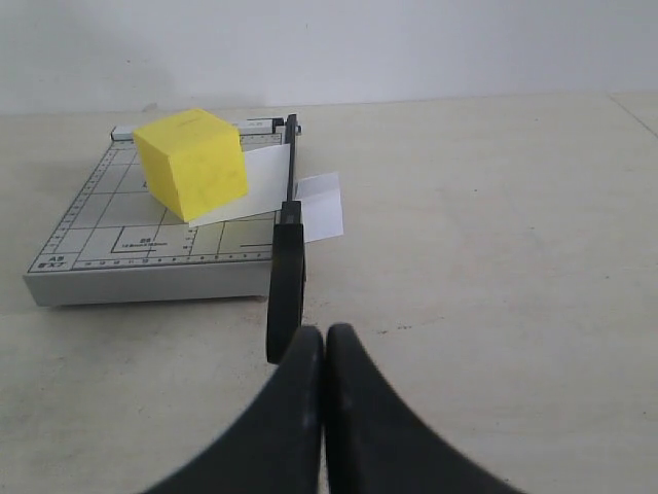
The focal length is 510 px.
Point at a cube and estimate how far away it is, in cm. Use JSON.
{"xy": [190, 149], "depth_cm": 37.4}
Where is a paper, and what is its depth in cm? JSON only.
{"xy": [265, 164], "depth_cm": 47.1}
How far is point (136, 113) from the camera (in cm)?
67.0
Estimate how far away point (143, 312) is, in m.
0.377
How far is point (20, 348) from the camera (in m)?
0.354
